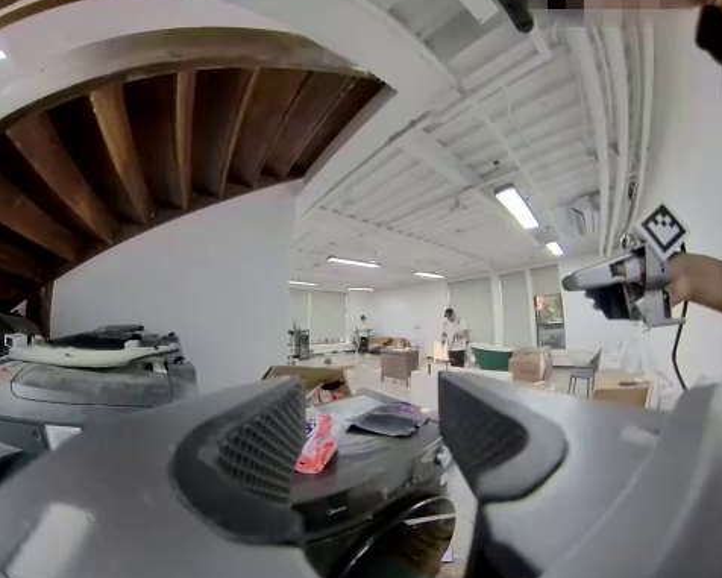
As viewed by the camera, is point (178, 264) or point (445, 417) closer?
point (445, 417)

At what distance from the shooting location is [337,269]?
4990mm

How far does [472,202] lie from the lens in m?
2.530

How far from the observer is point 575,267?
161.93 inches

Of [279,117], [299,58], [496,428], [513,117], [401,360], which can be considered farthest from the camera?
[401,360]

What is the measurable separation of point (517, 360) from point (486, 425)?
5583 mm

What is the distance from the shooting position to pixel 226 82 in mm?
598

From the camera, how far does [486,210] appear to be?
269.8 centimetres

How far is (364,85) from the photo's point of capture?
40.86 inches

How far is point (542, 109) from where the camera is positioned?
3.502 feet

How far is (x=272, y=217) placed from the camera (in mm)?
1811

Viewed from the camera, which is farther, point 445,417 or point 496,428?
point 445,417

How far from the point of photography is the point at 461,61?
2.521 feet

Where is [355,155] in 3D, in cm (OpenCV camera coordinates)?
(-4.3, -95.7, 147.2)

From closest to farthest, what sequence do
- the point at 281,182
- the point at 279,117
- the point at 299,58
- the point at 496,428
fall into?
the point at 496,428, the point at 299,58, the point at 279,117, the point at 281,182

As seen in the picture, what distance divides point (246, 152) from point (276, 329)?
1.341 m

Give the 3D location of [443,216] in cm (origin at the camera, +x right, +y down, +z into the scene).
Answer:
(116.2, -101.2, 297.5)

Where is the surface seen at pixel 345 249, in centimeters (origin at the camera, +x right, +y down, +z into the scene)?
(-31.2, -76.6, 438.0)

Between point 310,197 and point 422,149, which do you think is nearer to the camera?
point 422,149

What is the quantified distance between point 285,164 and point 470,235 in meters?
3.285

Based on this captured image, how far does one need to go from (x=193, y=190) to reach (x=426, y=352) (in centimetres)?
574.4

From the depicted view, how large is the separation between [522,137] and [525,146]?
14.1cm

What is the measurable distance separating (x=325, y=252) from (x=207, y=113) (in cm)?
383.3
